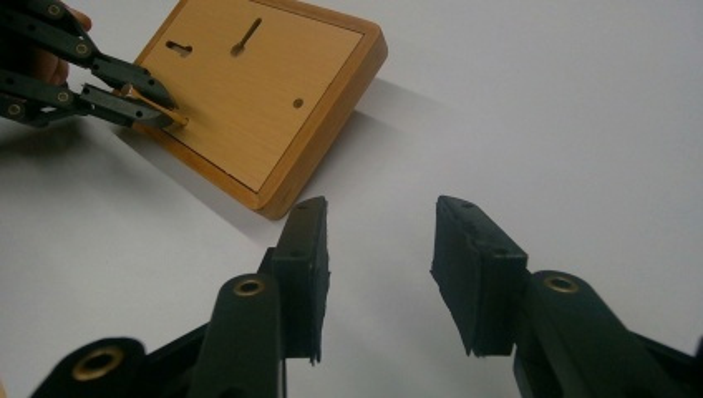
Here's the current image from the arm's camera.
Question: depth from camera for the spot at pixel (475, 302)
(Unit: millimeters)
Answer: 75 millimeters.

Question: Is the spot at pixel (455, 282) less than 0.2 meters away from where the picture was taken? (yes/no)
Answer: Yes.

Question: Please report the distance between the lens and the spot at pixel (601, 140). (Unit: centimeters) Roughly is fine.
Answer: 21 centimeters.

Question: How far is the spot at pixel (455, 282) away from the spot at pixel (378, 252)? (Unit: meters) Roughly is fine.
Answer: 0.10 meters.

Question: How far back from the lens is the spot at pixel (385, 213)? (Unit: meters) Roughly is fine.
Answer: 0.19 meters.

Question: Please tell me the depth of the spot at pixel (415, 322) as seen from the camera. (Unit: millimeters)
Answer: 160 millimeters.

